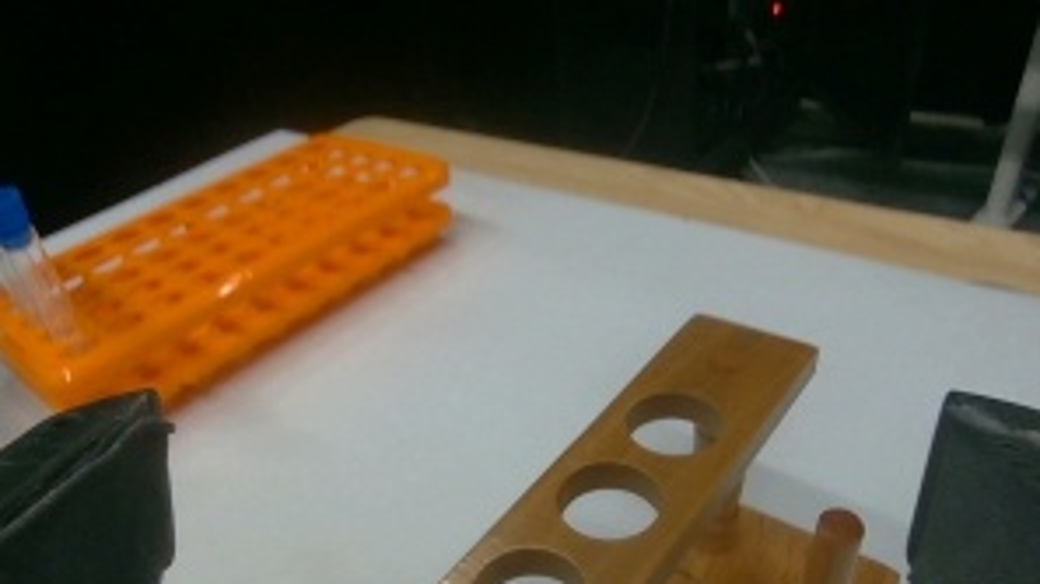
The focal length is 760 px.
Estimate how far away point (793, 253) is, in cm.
39.3
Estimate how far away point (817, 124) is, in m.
2.050
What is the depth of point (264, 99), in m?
1.347
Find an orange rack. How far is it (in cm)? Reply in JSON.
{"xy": [229, 267], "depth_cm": 37.5}
